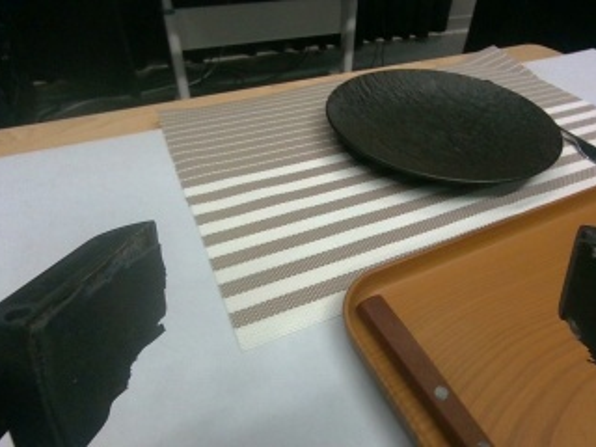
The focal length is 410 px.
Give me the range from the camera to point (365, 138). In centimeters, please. 34.0 cm
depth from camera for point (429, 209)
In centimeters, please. 29.5 cm
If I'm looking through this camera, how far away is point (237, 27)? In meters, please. 1.683 m
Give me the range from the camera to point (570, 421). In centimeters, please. 17.6 cm
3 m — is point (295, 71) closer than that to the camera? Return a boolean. True
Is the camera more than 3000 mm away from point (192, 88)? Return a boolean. False
